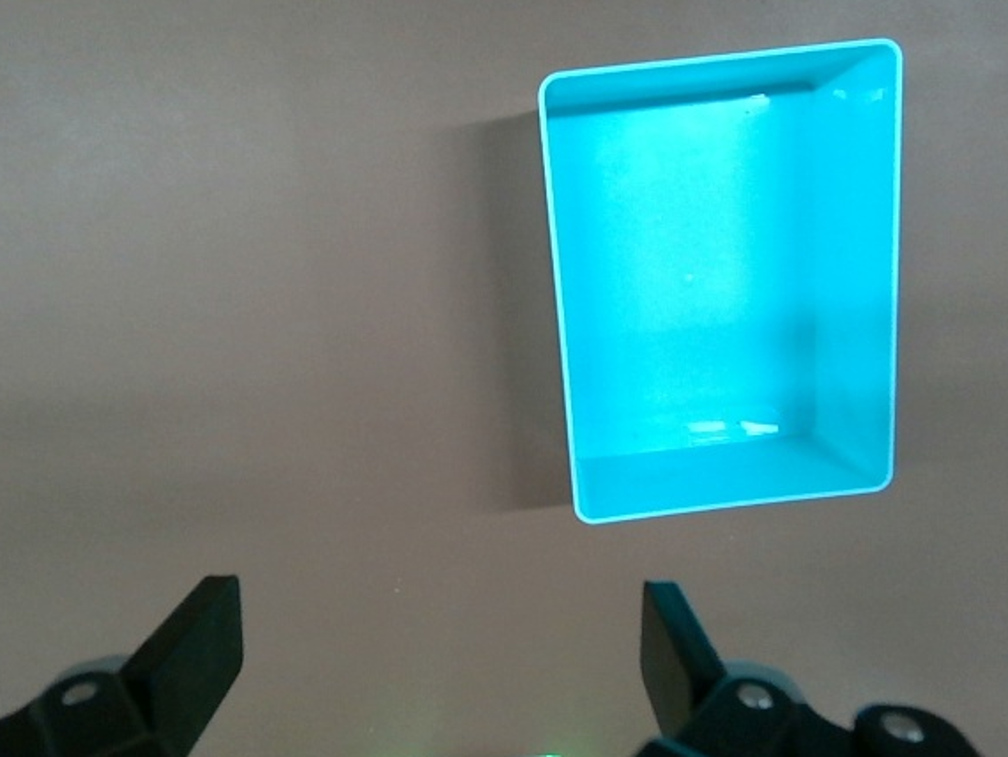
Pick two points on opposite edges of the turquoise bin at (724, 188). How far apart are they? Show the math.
Physical size: about 25.1 cm
Edge pixels: (557, 296), (897, 266)
Size in pixels = sqrt((897 - 557)^2 + (296 - 266)^2) = 341 px
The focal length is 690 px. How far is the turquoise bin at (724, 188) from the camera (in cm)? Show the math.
Distance from the camera = focal length * physical size / size in pixels = 690 * 25.1 / 341 = 50.8 cm
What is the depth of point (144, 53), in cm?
53.2
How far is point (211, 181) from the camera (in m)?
0.553
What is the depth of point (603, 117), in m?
0.548
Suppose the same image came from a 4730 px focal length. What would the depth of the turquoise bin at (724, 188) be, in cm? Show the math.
Distance from the camera = focal length * physical size / size in pixels = 4730 * 25.1 / 341 = 348.2 cm
